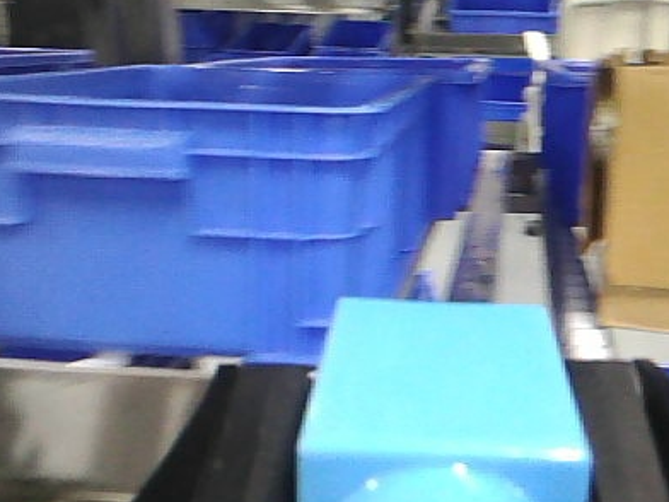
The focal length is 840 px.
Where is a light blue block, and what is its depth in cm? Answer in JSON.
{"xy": [444, 456], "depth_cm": 8.9}
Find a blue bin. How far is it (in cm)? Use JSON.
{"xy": [149, 209], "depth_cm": 48.6}
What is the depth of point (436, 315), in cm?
11.4
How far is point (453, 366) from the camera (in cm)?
10.3
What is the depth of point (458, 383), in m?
0.100
